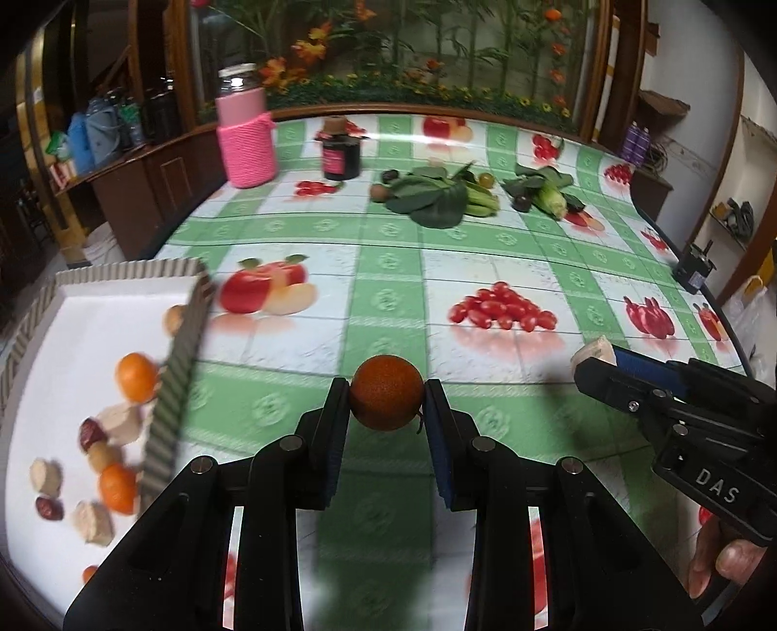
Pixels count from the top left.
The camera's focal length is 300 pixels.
How wide must the gripper open to fit around the round orange fruit? Answer in a sentence.
Answer:
I'd say 2.8 cm.
farther from camera: the round orange fruit or the pink knitted sleeve? Answer in a sentence.
Answer:
It would be the pink knitted sleeve.
Of the two, the cork stopper and the counter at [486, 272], which is closest to the camera? Tell me briefly.
Answer:
Closer: the counter
How far into the scene is the bok choy, counting from the camera? Tell me briefly.
Answer:
33.5 cm.
